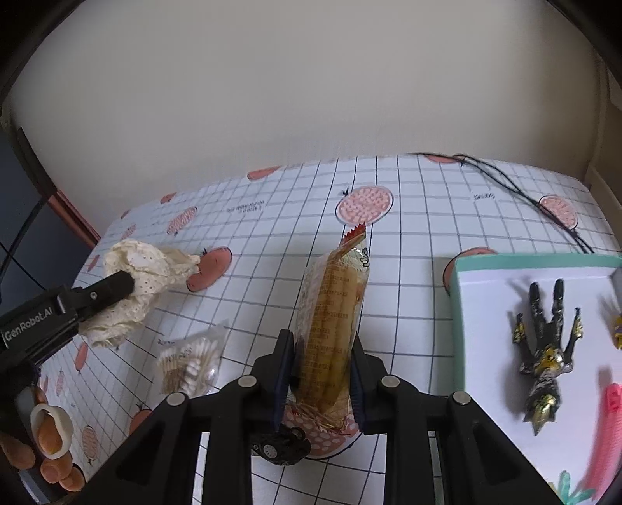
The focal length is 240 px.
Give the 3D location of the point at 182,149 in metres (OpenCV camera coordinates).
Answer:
(-0.311, -0.292, 0.442)

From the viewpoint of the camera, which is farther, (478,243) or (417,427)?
(478,243)

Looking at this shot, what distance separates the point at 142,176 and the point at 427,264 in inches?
30.40

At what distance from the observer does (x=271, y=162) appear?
1.434 feet

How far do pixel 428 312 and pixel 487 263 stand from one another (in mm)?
60

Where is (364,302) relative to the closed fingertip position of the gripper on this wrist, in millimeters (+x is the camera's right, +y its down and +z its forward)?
(38, -14, 60)

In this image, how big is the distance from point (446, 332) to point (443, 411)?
104 mm

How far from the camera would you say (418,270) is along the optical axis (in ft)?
0.622

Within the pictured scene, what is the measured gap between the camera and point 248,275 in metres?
0.244

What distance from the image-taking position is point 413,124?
30.6 centimetres

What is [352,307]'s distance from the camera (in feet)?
0.356

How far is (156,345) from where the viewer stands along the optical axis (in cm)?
22.6

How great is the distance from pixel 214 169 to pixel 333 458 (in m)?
0.566

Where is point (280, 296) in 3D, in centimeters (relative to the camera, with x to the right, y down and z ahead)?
(-3.2, 2.1, 21.6)

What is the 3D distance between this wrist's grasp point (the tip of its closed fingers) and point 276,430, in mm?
66

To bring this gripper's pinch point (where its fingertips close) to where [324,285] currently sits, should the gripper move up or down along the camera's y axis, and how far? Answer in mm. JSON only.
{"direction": "up", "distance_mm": 31}

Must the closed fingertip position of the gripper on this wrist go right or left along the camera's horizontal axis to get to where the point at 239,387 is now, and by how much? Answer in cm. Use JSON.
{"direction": "left", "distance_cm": 2.8}

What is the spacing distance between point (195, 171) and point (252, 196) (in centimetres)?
28.9

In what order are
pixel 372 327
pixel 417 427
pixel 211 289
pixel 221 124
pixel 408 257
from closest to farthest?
pixel 417 427, pixel 372 327, pixel 408 257, pixel 211 289, pixel 221 124

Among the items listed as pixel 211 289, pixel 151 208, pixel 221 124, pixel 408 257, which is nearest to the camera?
pixel 408 257

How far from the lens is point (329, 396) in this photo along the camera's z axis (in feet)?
0.308

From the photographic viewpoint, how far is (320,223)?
25.7cm

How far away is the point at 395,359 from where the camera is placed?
155 millimetres

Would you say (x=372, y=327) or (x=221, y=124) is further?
(x=221, y=124)

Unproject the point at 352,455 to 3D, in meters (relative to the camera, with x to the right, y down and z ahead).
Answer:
(0.024, 0.120, 0.124)

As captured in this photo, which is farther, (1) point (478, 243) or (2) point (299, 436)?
(1) point (478, 243)

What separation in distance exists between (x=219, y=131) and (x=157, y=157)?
23.6cm
